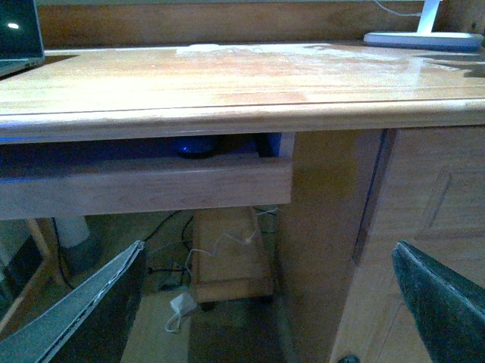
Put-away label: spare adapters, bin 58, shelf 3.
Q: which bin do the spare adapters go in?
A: Bin 58
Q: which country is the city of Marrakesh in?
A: Morocco
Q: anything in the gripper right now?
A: No, there's nothing between the gripper's fingers.
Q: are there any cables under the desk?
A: Yes, there are.
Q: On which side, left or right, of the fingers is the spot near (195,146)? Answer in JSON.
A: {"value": "left"}
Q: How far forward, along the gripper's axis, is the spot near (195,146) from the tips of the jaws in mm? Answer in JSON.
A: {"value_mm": 195}
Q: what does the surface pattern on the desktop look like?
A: It has a light brown wood grain pattern.
